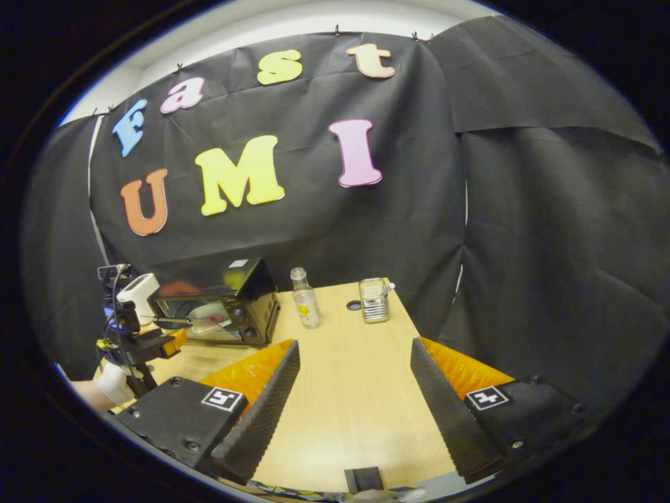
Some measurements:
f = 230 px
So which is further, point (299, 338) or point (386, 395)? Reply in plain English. It would be point (299, 338).
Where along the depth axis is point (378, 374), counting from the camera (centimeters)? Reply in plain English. 39.8 centimeters or so.
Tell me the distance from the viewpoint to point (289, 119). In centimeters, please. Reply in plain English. It's about 70.9 centimeters away.
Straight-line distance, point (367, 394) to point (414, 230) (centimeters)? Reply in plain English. About 69.5 centimeters.
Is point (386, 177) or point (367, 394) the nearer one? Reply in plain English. Looks like point (367, 394).
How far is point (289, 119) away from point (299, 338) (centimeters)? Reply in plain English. About 85.1 centimeters, straight-line.
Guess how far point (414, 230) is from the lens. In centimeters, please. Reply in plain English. Depth: 84.7 centimeters.
